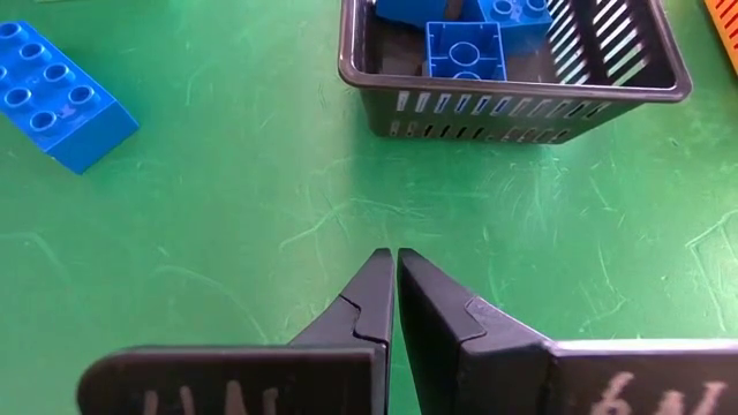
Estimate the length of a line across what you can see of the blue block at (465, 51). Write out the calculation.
Physical size ≈ 3.1 cm
Opposite edges: (427, 51), (502, 51)
Apparent size = 502 − 427 = 75 px
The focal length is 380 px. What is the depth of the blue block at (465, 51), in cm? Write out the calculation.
Depth = focal length × physical size ÷ apparent size = 380 × 3.1 ÷ 75 = 15.7 cm
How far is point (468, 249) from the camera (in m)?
0.152
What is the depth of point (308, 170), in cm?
16.2
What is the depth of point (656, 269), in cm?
15.3
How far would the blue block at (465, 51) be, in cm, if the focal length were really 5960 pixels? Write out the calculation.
Depth = focal length × physical size ÷ apparent size = 5960 × 3.1 ÷ 75 = 246.3 cm
